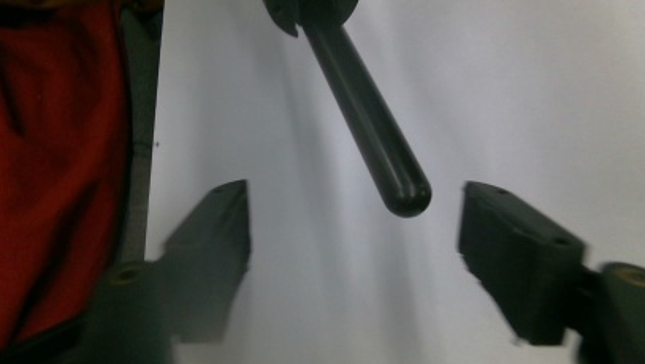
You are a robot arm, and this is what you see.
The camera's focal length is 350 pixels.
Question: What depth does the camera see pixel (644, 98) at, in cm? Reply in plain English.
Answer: Pixel (644, 98) lies at roughly 16.0 cm from the camera.

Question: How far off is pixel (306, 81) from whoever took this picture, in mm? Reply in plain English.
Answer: Looking through the camera, pixel (306, 81) is about 174 mm away.

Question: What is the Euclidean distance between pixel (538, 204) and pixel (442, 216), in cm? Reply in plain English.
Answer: In the real scene, pixel (538, 204) and pixel (442, 216) are separated by 4.3 cm, point to point.

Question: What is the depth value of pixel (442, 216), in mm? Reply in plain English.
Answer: Pixel (442, 216) is at a depth of 156 mm.

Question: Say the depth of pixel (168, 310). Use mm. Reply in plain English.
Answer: Relative to the camera, pixel (168, 310) sits at a depth of 62 mm.

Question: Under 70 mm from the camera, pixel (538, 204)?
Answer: Nope

